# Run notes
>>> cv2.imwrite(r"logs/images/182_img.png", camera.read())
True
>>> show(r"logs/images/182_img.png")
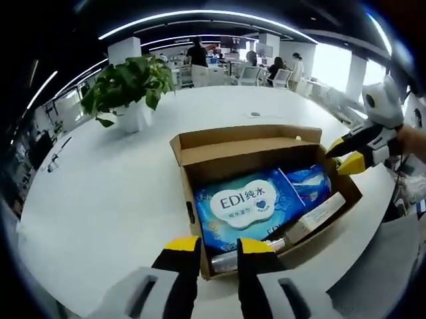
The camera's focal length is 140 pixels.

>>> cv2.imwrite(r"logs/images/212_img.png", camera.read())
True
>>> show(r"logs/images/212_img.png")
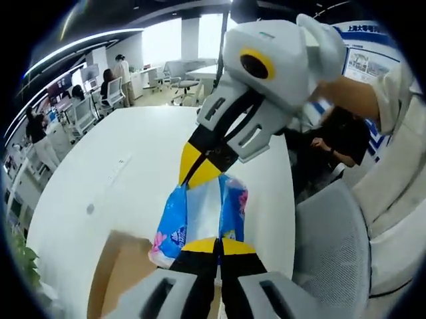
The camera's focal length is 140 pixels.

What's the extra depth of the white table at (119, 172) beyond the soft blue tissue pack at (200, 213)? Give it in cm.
26.1 centimetres.

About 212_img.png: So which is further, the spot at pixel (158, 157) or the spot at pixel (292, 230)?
The spot at pixel (158, 157).

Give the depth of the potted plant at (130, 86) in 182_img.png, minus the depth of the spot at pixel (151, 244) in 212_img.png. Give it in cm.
11.4 centimetres.

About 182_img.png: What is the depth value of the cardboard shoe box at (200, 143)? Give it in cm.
34.0 centimetres.

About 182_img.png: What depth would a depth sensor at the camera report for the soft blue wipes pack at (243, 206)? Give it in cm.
21.2 centimetres.

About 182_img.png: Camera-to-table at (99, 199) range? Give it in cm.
25.1 centimetres.

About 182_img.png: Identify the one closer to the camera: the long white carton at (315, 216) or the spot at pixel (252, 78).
The long white carton at (315, 216).

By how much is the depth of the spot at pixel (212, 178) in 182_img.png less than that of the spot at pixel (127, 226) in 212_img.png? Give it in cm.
5.7 centimetres.

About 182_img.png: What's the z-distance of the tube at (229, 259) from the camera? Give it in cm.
16.2 centimetres.

